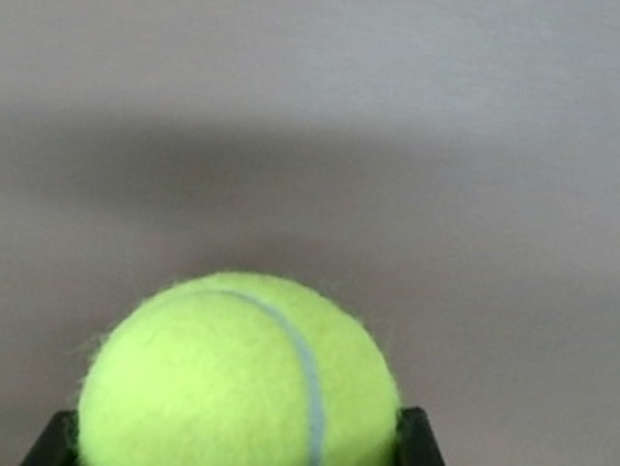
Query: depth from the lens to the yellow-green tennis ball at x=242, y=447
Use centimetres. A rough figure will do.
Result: 13 centimetres
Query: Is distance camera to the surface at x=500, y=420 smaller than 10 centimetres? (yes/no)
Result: no
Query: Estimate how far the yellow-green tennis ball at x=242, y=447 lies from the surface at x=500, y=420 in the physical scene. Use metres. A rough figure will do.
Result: 0.17 metres
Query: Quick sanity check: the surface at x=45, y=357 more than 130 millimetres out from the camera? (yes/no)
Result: yes
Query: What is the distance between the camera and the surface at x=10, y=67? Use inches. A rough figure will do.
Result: 11 inches
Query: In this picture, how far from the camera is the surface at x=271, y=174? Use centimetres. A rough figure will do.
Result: 27 centimetres
